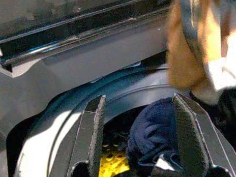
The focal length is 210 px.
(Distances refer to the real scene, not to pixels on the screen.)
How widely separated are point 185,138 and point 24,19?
0.269m

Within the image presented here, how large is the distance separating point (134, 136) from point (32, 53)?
0.877 feet

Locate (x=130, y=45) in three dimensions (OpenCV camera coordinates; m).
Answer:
(0.021, -0.072, 0.344)

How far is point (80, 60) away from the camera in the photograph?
1.030 ft

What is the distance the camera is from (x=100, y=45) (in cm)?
31.4

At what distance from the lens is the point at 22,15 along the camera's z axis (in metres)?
0.272

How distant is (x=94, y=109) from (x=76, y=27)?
0.242 m

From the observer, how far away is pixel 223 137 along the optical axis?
0.252 ft

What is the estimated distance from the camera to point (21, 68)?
265mm

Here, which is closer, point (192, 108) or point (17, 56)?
point (192, 108)

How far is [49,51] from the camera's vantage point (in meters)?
0.286

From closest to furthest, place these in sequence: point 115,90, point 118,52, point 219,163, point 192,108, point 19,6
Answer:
point 219,163
point 192,108
point 19,6
point 118,52
point 115,90

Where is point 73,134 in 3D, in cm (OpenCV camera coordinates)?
(-1.7, 1.7, 7.9)

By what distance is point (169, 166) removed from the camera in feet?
1.173

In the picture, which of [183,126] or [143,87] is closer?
[183,126]

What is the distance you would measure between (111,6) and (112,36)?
0.047 metres

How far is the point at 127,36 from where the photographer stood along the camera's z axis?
329mm

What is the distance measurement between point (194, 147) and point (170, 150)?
32.8cm

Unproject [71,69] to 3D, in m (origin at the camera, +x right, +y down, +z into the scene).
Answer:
(-0.071, -0.029, 0.316)

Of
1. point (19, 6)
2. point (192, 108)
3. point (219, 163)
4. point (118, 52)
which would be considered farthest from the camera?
point (118, 52)

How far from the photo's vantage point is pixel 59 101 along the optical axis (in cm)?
37.0

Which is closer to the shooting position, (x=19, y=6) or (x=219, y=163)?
(x=219, y=163)

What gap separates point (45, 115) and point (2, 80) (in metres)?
0.120
